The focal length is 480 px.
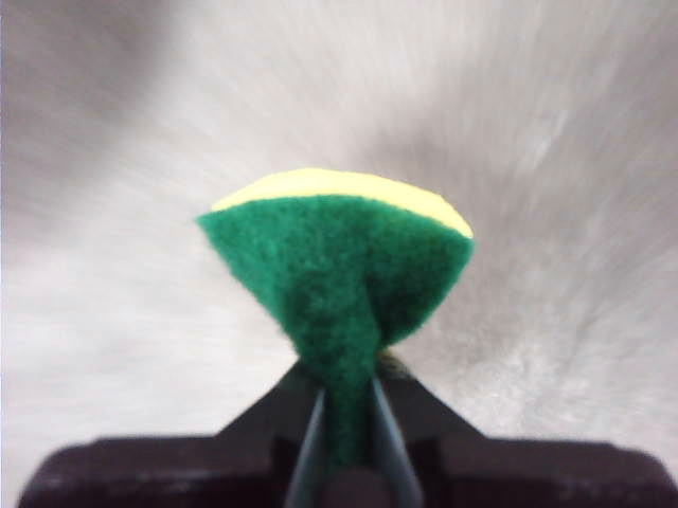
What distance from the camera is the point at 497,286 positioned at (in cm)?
18.2

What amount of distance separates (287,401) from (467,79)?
13.4cm

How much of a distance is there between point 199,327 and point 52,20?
125mm

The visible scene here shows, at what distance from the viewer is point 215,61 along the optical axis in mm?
176

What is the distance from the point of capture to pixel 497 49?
170mm

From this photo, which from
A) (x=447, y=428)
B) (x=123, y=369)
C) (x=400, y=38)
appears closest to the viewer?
(x=447, y=428)

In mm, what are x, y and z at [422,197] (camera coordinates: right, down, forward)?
(24, -18, 151)

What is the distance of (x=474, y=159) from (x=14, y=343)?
0.649 feet

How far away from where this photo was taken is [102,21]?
172 mm

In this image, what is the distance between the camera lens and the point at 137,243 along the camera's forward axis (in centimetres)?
18.8

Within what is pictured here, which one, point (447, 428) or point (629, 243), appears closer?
point (447, 428)

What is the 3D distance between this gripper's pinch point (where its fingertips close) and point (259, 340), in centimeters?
6.7

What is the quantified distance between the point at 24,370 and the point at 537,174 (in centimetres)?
21.8

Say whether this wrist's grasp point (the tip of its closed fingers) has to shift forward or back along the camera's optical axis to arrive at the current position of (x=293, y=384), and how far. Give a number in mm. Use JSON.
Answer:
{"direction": "back", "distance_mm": 35}

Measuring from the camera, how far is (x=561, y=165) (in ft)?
0.57

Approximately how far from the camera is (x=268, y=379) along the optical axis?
192 mm

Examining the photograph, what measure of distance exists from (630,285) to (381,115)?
0.368 ft

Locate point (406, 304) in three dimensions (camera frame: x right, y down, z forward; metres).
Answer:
(0.013, 0.011, 0.106)

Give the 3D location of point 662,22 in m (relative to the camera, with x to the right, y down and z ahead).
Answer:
(0.109, -0.080, 0.165)

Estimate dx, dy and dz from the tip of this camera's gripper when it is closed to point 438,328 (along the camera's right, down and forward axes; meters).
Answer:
(0.035, 0.004, 0.051)

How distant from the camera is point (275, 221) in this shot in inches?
3.88

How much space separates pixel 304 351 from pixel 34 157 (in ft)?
0.48

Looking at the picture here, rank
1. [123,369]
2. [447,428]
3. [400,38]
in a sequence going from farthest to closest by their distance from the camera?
1. [123,369]
2. [400,38]
3. [447,428]

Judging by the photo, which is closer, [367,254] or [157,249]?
[367,254]

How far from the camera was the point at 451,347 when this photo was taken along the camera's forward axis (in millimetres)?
186

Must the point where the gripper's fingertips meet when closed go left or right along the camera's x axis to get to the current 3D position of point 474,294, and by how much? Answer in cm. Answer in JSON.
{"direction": "right", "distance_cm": 4.9}
